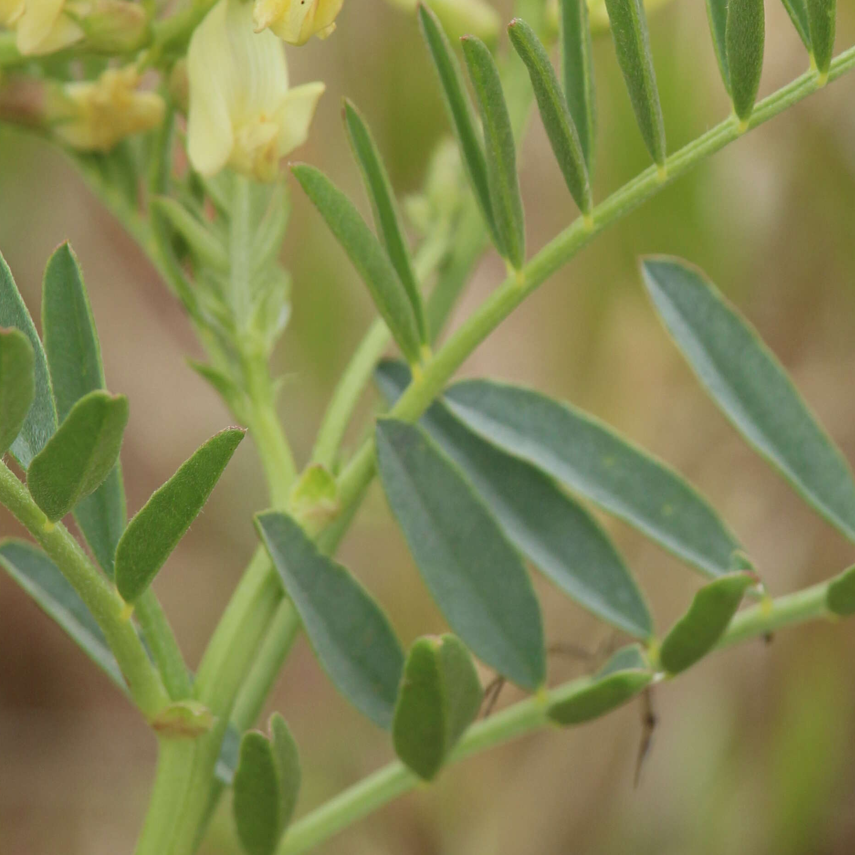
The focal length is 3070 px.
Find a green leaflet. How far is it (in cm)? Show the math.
Location: (75, 383)
Opposite edges: (55, 248), (112, 569)
Apparent span = sqrt((112 - 55)^2 + (569 - 248)^2) = 326 px
Real span: about 2.2 cm
Depth = focal length * real span / apparent span = 3070 * 2.2 / 326 = 20.7 cm
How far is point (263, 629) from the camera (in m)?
0.209
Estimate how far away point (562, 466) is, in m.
0.217
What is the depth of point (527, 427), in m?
0.217
